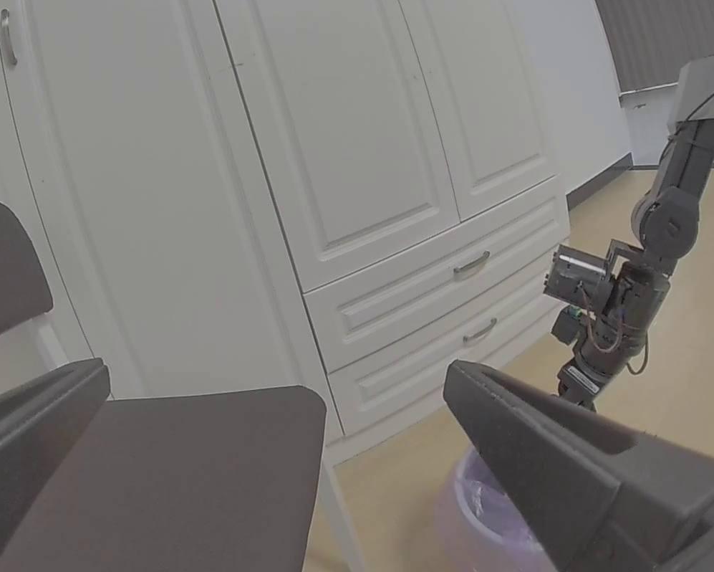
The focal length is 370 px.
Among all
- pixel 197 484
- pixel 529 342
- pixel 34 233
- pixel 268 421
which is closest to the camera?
pixel 197 484

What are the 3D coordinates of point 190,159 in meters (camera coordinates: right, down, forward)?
(-0.277, -0.206, 0.554)

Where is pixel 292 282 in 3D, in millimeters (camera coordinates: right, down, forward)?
(-119, -4, 698)

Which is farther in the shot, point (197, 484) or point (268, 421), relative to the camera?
point (268, 421)

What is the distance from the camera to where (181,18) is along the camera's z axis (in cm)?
47.4

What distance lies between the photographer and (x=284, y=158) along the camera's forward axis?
0.629m

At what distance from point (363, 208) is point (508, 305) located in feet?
1.677

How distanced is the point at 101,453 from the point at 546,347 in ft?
3.555

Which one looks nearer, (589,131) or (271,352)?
(271,352)

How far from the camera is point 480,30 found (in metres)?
0.765

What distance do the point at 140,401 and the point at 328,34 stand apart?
71.5 centimetres

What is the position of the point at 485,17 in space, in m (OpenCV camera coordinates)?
(0.359, -0.635, 0.765)

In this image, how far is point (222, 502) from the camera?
30.8cm

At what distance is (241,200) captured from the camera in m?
0.613

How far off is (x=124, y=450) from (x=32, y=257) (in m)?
0.306

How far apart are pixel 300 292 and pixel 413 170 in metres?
0.344

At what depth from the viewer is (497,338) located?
3.292ft

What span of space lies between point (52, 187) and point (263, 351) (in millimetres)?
484

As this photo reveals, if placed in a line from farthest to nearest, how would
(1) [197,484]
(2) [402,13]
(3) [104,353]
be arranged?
(2) [402,13]
(3) [104,353]
(1) [197,484]

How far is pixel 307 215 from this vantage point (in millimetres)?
678

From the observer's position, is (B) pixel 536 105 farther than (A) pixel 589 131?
No

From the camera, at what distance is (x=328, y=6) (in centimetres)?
58.6

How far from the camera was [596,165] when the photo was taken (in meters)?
2.001
